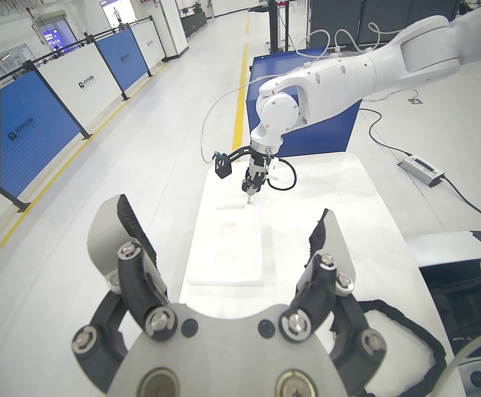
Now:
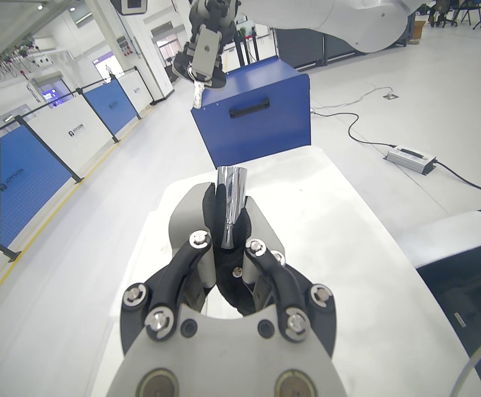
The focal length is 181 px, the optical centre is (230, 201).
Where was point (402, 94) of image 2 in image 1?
[426, 101]
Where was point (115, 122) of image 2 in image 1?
[125, 77]
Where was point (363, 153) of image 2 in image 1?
[380, 156]
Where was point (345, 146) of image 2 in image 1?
[364, 145]
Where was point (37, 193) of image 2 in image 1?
[46, 146]
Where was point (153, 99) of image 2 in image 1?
[165, 55]
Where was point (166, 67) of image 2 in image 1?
[181, 18]
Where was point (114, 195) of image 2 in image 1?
[127, 158]
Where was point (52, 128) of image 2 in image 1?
[63, 77]
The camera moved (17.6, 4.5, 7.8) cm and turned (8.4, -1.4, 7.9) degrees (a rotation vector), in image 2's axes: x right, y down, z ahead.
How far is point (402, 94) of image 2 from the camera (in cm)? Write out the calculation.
Match in image 1: (426, 101)
Lens distortion: too large to triangulate
Depth ≈ 182.9 cm
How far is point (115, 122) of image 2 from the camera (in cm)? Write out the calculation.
Match in image 1: (125, 77)
Lens distortion: too large to triangulate
Depth ≈ 400.8 cm
